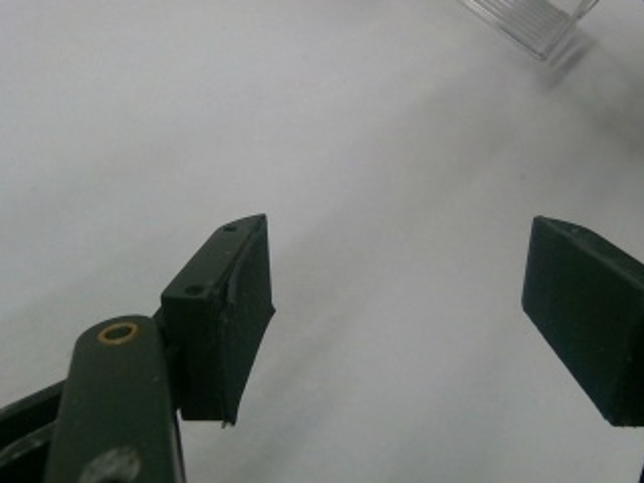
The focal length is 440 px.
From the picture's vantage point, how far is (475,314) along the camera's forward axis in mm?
191

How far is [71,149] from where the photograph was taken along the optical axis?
18.4 centimetres

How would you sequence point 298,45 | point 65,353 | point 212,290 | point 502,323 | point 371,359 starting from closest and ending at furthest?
point 212,290 → point 65,353 → point 371,359 → point 502,323 → point 298,45

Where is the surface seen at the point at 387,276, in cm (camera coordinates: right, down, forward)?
(2.9, 1.5, 19.0)

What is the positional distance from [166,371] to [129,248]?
116mm

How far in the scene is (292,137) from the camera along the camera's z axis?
0.216 m

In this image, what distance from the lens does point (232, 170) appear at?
0.198m

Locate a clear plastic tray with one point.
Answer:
[532,21]

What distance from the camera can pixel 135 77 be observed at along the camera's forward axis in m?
0.211

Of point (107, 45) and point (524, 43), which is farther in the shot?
point (524, 43)

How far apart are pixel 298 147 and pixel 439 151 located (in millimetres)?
80

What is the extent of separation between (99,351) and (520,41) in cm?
35.3

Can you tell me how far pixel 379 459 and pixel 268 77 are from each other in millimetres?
189

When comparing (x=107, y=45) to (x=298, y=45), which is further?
(x=298, y=45)

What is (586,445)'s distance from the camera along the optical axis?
6.79 inches

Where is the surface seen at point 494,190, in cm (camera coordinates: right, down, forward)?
(9.5, -2.8, 23.3)

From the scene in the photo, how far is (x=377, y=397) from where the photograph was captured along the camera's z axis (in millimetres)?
163

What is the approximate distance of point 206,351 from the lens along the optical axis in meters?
0.075
